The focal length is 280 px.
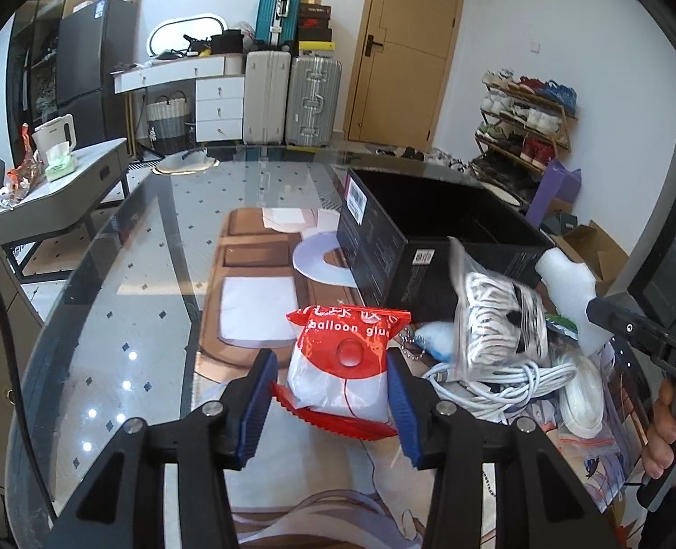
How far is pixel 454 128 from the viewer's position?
7.117 ft

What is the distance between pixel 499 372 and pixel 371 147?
2450mm

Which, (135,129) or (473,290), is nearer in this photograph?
(473,290)

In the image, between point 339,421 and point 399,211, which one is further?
point 399,211

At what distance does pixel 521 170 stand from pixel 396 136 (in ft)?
4.33

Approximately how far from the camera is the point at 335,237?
0.28 metres

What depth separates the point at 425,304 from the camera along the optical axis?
191 millimetres

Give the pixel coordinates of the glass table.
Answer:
(120, 299)

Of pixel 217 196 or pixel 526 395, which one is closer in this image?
pixel 526 395

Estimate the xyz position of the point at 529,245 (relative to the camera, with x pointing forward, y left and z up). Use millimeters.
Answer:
(229, -190, 31)

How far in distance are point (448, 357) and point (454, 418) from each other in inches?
3.78

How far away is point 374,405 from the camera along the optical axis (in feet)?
0.34

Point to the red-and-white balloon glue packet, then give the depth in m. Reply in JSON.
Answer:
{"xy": [344, 367], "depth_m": 0.111}

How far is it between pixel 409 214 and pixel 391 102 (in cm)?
247.1

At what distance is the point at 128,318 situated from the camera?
166 millimetres

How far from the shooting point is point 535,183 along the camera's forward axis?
134.4cm

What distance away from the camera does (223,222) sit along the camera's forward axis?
27.2cm

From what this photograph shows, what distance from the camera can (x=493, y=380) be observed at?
0.14m

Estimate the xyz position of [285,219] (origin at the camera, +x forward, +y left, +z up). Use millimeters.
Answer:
(292, 56, 60)
